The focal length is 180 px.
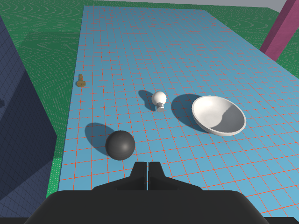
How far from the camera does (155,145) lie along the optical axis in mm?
283

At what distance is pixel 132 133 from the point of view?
296mm

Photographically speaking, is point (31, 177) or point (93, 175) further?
point (31, 177)

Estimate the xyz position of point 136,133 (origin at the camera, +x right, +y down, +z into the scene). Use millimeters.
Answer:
(-23, 36, 298)

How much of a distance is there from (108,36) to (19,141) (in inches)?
25.20

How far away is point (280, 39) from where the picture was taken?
1.398m

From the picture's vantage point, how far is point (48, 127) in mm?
1164

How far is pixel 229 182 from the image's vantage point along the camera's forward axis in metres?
0.250

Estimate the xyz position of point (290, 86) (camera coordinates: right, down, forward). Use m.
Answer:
(0.359, -0.066, 0.447)

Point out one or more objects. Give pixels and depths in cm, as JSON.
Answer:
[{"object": "ball", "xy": [120, 145], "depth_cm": 23.2}, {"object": "key", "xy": [80, 81], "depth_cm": 37.8}, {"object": "bulb", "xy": [158, 100], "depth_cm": 32.8}, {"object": "bowl", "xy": [218, 116], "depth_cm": 34.0}]

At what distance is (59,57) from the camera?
212.7 cm

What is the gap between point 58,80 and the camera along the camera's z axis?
180.6 centimetres

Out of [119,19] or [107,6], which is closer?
[119,19]

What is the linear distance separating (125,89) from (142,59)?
14.1 centimetres

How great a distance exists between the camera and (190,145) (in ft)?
0.951

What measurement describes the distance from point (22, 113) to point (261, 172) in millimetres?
974

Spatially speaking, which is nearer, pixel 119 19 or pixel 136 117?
pixel 136 117

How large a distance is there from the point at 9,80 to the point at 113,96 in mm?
676
